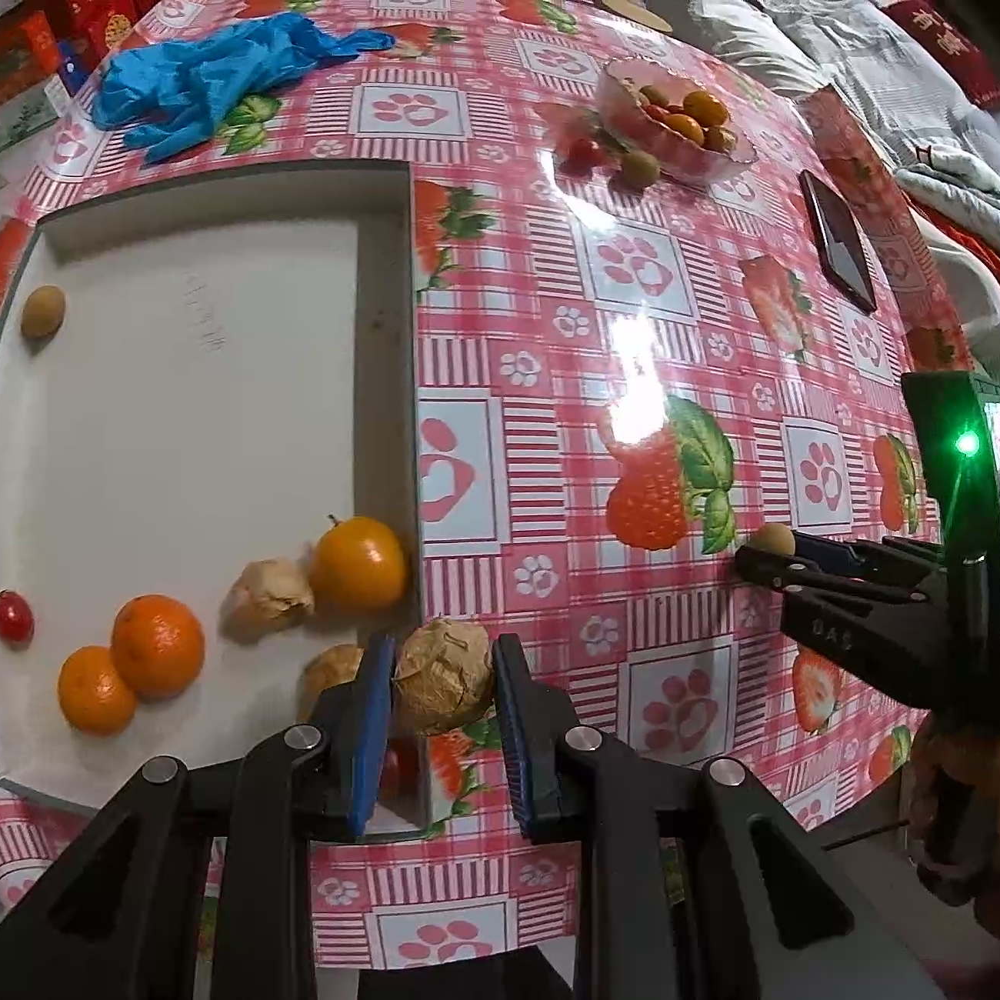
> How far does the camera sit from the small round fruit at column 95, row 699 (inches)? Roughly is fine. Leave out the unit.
5
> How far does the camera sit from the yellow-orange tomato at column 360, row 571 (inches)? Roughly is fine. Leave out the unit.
6
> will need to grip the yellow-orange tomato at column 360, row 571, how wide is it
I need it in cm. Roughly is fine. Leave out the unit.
3
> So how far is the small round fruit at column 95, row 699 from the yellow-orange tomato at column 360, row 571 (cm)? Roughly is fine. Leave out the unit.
12
